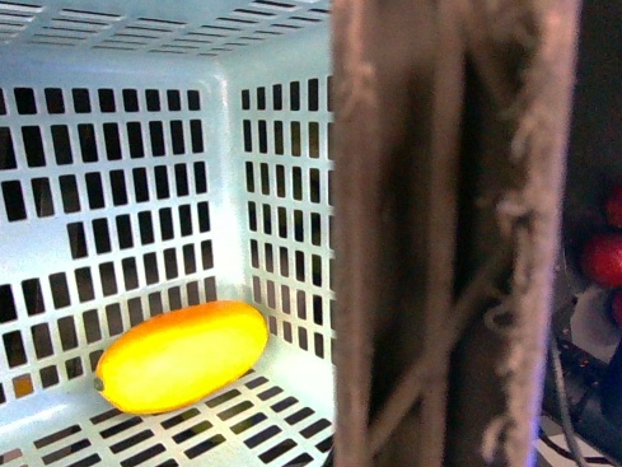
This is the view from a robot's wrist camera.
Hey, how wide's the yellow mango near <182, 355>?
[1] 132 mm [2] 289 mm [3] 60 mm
[3]
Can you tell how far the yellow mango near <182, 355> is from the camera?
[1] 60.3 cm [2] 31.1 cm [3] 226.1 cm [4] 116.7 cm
[2]
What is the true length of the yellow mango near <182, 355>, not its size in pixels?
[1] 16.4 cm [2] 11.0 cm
[2]
